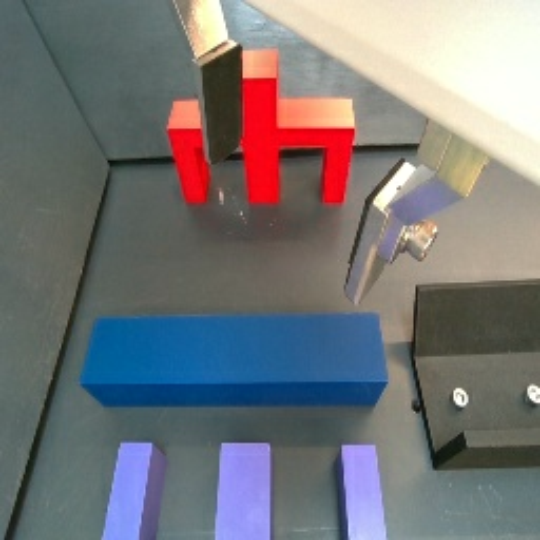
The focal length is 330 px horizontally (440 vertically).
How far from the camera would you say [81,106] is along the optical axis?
1.138 ft

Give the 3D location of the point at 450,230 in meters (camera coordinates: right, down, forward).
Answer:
(0.170, -0.028, 0.298)

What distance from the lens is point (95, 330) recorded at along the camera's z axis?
9.14 inches

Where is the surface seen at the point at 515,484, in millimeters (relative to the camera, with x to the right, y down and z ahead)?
(161, 102, 210)

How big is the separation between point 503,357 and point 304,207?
18.3 centimetres

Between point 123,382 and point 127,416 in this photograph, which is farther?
point 127,416

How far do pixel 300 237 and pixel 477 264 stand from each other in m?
0.15

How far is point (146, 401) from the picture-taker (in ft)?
0.78

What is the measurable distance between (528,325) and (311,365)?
16.2cm

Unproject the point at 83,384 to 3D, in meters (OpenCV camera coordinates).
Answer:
(-0.119, 0.056, 0.216)

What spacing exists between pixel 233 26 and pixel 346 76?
0.12 metres

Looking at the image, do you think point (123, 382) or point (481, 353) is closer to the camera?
point (123, 382)

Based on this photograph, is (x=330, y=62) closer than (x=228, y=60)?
No

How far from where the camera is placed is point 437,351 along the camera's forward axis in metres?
0.24

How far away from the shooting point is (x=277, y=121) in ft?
0.87

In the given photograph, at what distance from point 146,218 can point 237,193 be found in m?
0.09

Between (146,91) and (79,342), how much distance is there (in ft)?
0.66

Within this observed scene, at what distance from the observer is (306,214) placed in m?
0.32

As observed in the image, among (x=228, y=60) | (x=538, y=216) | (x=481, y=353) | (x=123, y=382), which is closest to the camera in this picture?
(x=228, y=60)

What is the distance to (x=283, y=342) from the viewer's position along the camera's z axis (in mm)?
220

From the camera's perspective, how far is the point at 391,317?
0.868 ft

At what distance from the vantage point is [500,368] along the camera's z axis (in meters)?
0.24

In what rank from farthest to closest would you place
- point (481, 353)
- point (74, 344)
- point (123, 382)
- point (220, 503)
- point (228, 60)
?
point (74, 344)
point (481, 353)
point (123, 382)
point (220, 503)
point (228, 60)
